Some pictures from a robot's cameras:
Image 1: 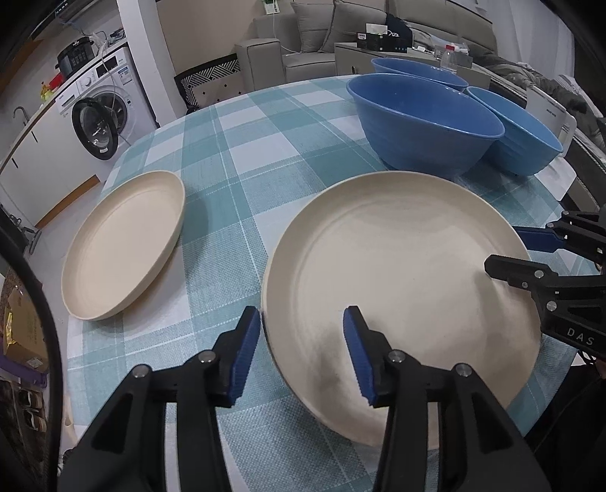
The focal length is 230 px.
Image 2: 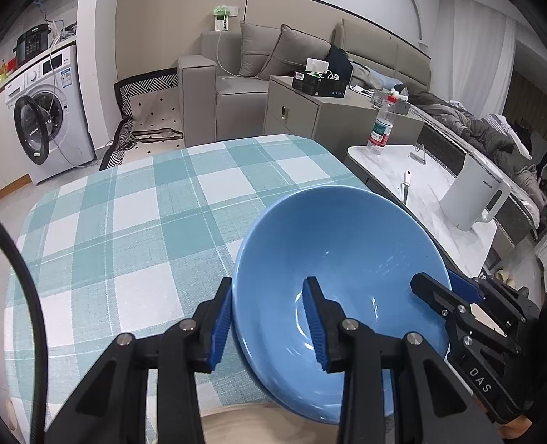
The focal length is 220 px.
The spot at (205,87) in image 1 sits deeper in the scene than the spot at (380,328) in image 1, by 51.8 in.
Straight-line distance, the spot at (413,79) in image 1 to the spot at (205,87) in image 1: 76.0 in.
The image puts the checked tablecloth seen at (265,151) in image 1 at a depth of 10.7 in.
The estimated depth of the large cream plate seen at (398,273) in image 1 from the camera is 6.2 in.
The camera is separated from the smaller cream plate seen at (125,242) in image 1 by 8.1 in.
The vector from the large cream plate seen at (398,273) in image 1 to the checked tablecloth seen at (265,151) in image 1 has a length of 8.4 in.
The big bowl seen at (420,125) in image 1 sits 5.2 in from the camera.
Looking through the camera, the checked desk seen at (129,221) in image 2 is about 10.6 in away.
